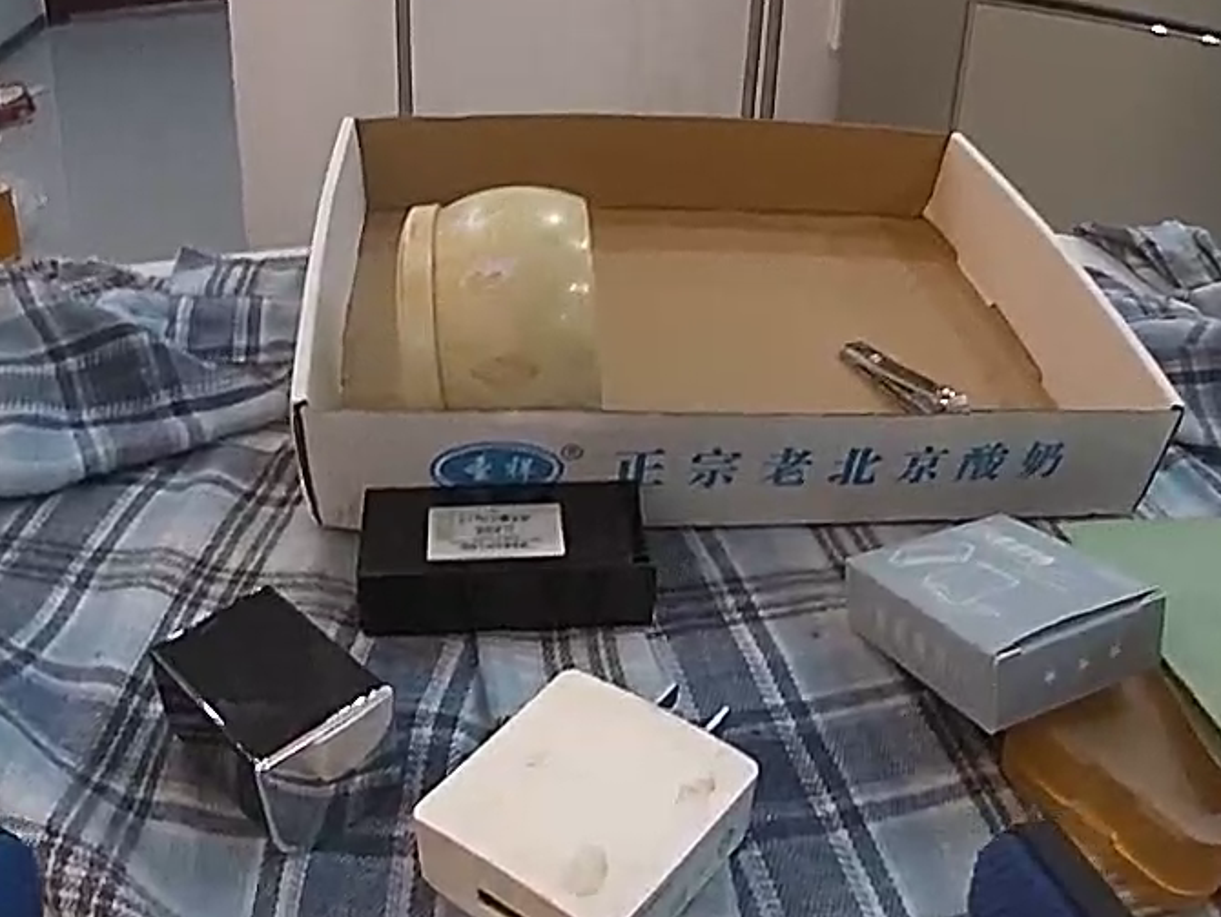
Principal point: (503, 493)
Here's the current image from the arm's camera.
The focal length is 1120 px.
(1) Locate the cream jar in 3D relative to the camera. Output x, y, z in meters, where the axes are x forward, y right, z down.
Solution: (0.254, -0.001, -0.041)
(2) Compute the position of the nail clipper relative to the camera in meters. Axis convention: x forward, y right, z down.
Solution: (0.337, 0.121, -0.041)
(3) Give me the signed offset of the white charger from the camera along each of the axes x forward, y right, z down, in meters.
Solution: (0.188, 0.013, 0.055)
